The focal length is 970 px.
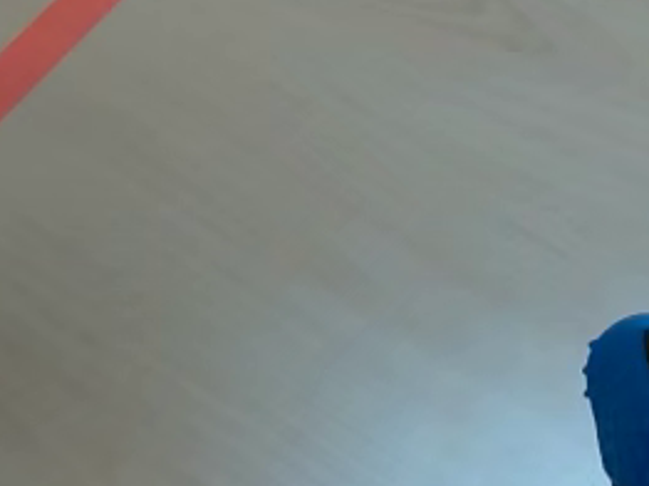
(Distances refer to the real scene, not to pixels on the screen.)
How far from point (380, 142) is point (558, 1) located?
0.368 ft

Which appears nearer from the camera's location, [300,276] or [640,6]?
[300,276]

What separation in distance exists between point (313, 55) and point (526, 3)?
0.097 m

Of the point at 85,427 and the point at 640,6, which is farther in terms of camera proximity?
the point at 640,6

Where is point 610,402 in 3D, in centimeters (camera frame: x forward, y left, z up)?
(10.5, -3.1, -1.7)

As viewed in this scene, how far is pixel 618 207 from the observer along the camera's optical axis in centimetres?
36.6

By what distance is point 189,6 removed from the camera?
392mm

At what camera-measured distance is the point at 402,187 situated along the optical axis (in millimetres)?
358

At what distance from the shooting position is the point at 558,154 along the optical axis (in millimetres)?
376

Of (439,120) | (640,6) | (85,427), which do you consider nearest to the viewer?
(85,427)

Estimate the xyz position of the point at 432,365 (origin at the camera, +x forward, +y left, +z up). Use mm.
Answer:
(322, -36, -41)

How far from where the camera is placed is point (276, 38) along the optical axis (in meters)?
0.388

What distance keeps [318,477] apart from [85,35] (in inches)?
7.64

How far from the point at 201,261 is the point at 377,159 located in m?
0.079

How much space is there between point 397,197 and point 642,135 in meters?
0.105

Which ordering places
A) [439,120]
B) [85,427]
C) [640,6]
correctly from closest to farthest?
1. [85,427]
2. [439,120]
3. [640,6]

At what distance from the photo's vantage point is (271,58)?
1.258ft

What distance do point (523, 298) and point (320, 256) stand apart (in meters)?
0.072

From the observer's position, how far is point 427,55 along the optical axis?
1.290ft

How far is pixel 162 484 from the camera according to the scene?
0.289 metres

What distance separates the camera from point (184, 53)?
0.379 metres

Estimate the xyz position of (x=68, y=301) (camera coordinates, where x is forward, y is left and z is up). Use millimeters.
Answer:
(318, 85, -19)

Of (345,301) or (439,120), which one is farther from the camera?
(439,120)
